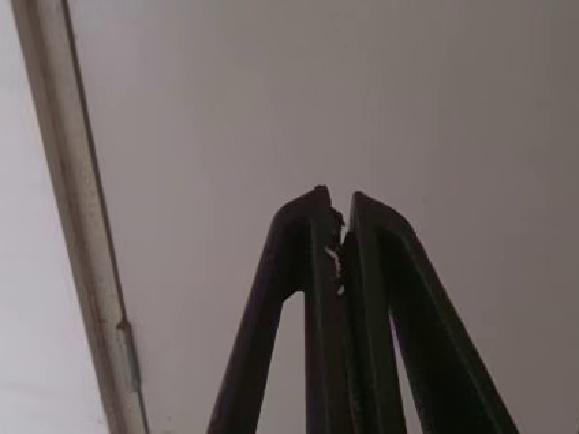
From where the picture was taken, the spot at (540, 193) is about 800 mm away.
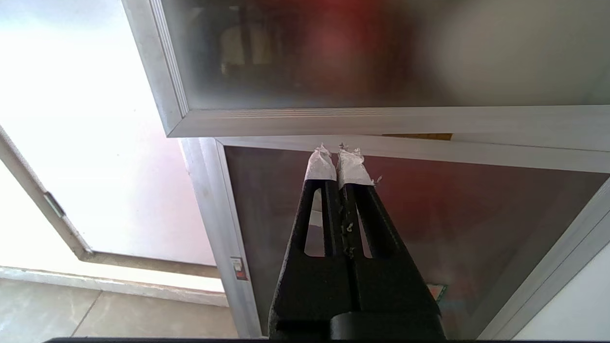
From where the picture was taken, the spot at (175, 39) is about 382 mm away.
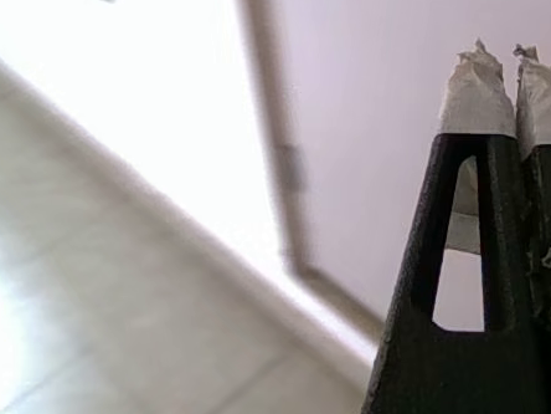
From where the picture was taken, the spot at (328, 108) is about 1127 mm away.
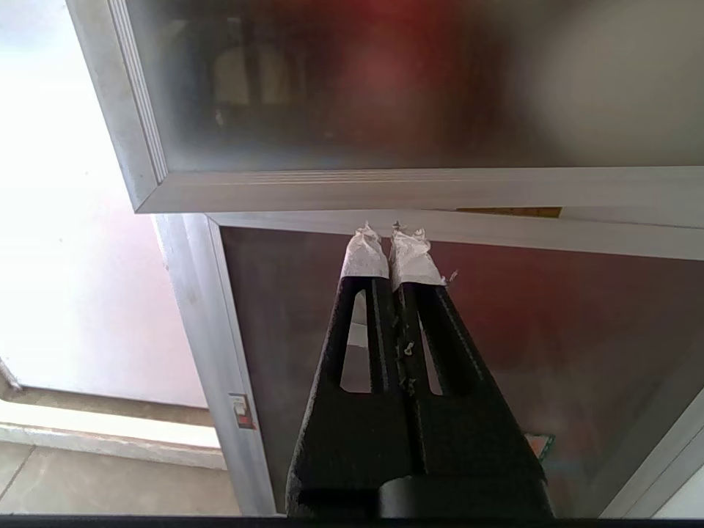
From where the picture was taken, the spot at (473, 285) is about 479 mm away.
